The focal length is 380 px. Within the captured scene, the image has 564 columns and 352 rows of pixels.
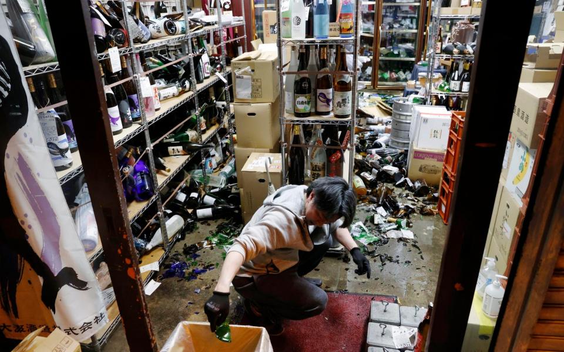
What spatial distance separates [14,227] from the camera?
4.27ft

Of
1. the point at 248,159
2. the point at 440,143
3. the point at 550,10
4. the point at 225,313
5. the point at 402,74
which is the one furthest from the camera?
the point at 402,74

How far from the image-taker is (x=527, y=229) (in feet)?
2.40

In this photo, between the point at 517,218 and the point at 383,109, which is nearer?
the point at 517,218

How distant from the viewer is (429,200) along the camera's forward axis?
12.3 feet

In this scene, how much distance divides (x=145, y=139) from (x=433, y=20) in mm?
3741

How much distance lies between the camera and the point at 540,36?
16.0 ft

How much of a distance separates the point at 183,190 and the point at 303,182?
1221 mm

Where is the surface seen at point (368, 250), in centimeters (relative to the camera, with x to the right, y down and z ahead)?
(68, 59, 300)

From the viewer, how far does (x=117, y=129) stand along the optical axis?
2.36 metres

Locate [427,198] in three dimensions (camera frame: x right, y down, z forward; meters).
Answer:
(1.44, 0.22, 3.75)

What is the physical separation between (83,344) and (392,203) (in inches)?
106

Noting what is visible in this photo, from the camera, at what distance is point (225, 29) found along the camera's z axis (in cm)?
448

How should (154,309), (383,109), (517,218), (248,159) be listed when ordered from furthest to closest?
(383,109) > (248,159) > (154,309) > (517,218)

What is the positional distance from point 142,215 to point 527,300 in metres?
2.74

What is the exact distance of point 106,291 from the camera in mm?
2254

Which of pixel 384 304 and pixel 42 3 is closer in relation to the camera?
pixel 42 3

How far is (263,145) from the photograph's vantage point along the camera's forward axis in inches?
133

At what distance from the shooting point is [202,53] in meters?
3.70

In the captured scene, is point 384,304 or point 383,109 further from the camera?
point 383,109

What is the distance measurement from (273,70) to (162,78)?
3.36 ft

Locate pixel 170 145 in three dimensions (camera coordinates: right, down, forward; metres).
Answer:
(-0.99, -0.27, 3.37)

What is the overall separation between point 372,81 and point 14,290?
752 centimetres
